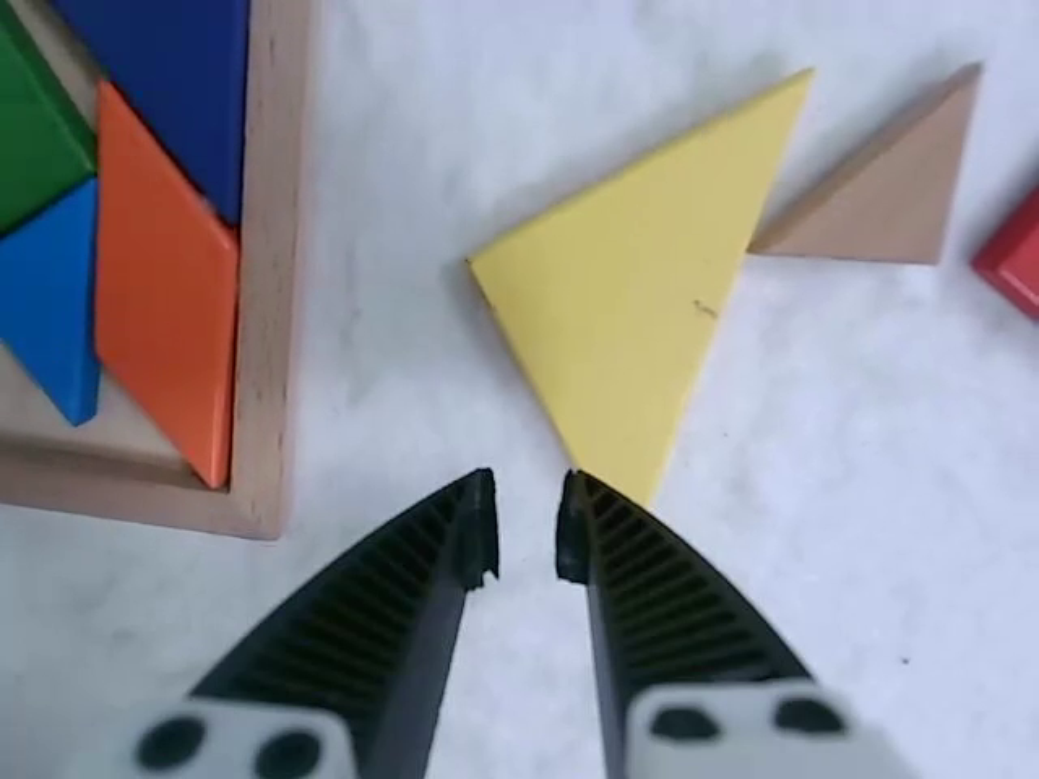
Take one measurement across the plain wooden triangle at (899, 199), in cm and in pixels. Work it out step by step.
Actual size ≈ 2.3 cm
Edge pixels: (856, 148), (941, 248)
Apparent size = √((941 − 856)² + (248 − 148)²) = 131 px
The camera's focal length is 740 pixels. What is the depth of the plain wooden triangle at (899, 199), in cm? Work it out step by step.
Depth = focal length × actual size / apparent size = 740 × 2.3 / 131 = 13.0 cm
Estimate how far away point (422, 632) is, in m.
0.092
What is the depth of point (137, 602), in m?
0.162
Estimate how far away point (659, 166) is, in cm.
12.8
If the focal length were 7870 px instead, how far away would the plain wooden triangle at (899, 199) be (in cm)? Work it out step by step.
Depth = focal length × actual size / apparent size = 7870 × 2.3 / 131 = 138.2 cm
